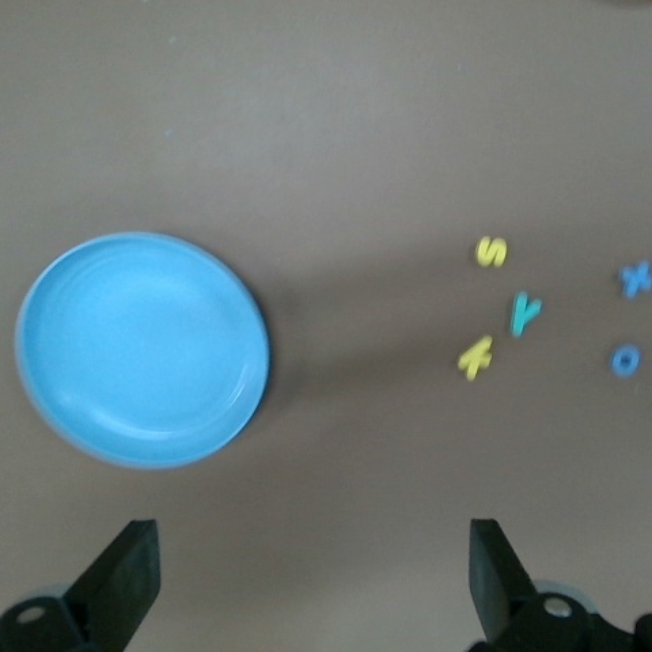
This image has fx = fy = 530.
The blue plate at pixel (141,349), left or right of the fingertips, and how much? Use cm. left 16.5 centimeters
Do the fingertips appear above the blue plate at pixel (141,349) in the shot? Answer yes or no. no
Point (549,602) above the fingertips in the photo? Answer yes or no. no
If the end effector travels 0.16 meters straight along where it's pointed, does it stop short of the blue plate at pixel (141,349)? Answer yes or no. yes
